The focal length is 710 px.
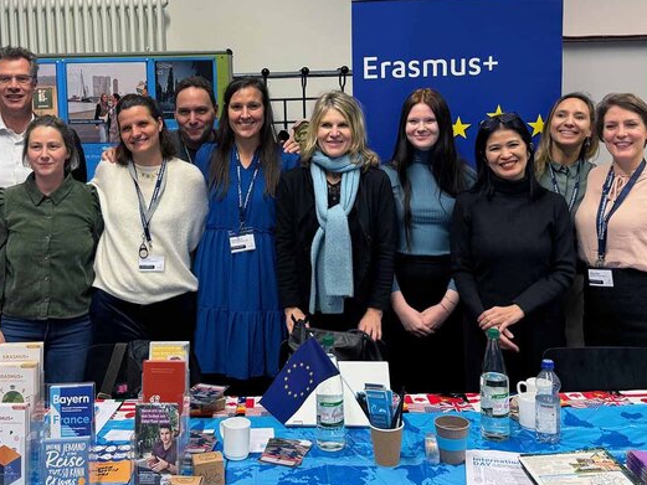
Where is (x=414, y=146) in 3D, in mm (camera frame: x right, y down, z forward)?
(366, -390, 2924)

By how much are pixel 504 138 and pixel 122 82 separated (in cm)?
231

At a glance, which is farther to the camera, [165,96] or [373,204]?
[165,96]

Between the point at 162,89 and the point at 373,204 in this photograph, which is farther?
the point at 162,89

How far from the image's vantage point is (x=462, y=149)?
3.61m

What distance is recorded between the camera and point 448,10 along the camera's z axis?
354 cm

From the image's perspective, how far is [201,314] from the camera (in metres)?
2.79

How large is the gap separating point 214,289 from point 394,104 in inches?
55.3

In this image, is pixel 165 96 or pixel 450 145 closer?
pixel 450 145

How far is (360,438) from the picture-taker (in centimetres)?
186

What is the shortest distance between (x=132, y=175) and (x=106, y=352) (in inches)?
29.0

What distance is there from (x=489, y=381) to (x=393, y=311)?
1.12 meters

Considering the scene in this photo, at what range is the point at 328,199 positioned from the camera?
2.76 meters

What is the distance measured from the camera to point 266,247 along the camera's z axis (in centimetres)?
282

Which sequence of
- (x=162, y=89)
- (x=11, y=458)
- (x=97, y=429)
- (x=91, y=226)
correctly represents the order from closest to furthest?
(x=11, y=458) → (x=97, y=429) → (x=91, y=226) → (x=162, y=89)

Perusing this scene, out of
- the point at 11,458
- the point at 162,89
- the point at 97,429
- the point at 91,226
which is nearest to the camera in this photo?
the point at 11,458

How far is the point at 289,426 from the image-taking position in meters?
1.94

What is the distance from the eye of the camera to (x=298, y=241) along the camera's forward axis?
2785 millimetres

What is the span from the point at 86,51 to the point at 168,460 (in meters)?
3.24

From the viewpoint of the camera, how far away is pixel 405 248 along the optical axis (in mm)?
2903

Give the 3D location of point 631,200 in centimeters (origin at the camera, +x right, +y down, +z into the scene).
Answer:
(114, -16, 274)

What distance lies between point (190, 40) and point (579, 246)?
264cm

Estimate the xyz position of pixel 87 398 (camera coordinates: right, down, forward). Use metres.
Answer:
(-0.58, 0.39, 1.72)
